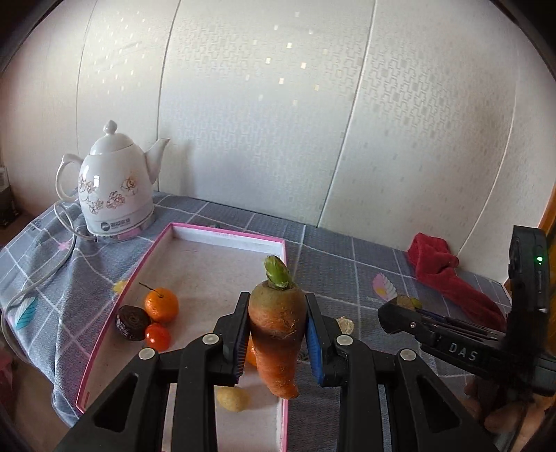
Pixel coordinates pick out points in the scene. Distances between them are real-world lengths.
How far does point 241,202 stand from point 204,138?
0.513 feet

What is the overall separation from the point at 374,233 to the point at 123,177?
48.7 cm

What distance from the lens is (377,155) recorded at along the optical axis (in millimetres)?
339

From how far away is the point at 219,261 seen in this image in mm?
305

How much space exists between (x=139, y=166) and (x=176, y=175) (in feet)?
0.499

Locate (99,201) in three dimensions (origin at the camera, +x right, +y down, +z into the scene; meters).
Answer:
(-0.273, -0.064, 0.241)

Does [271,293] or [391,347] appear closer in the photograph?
[271,293]

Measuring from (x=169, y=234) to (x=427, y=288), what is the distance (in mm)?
481

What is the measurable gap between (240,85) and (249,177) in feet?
0.611

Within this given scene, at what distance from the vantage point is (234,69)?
0.289 metres

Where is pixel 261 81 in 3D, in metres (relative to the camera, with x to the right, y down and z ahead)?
(-0.026, -0.284, 0.299)

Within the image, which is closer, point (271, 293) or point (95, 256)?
point (271, 293)

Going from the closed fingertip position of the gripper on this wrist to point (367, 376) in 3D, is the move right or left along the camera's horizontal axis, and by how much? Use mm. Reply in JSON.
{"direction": "right", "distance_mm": 30}

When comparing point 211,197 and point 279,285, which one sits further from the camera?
point 211,197

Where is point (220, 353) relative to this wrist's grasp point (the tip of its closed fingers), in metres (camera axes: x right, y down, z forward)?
(-0.021, 0.009, -0.057)

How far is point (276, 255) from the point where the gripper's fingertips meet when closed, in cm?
20.5

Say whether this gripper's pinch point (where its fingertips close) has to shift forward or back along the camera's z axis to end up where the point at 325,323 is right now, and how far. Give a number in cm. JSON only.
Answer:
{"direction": "back", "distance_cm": 3.9}

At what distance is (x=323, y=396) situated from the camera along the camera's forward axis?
17.3cm

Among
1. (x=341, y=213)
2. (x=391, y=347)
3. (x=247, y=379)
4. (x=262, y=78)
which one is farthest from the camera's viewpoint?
(x=341, y=213)

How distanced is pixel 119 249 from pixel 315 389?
34.1 cm

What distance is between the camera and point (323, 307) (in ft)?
0.892

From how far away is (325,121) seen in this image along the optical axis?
32.5cm

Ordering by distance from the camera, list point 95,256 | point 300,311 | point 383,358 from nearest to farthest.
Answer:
point 383,358 < point 300,311 < point 95,256

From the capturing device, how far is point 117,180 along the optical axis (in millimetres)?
250

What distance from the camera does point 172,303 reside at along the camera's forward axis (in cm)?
20.4

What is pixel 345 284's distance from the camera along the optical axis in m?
0.316

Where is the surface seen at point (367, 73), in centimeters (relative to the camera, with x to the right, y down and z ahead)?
(15.7, -29.0, 25.6)
